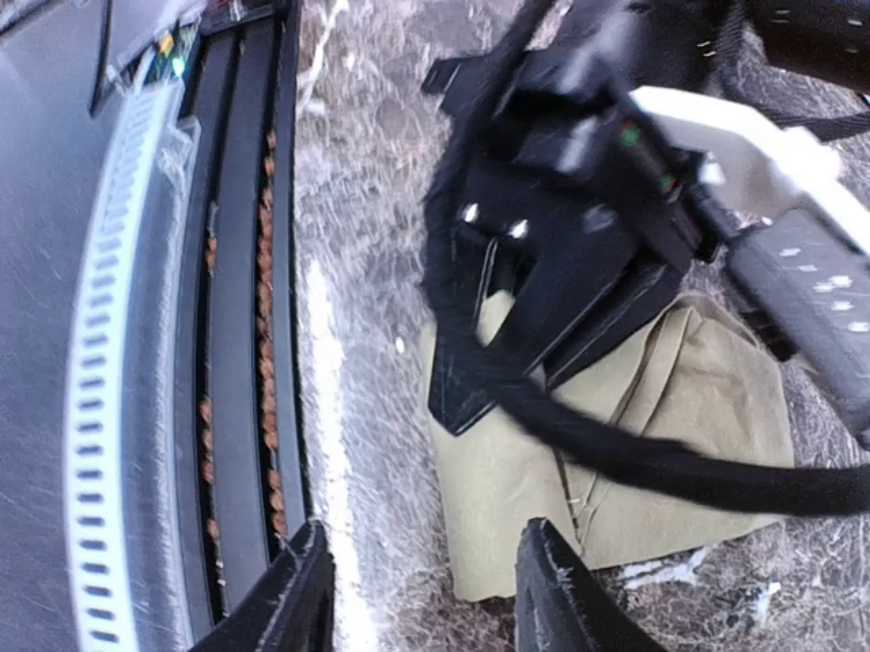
[request] Would you say the cloth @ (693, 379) is left or right of the gripper?
[reply] right
[request] What depth does the camera see the cloth at? (in cm)
[reply] 15.3
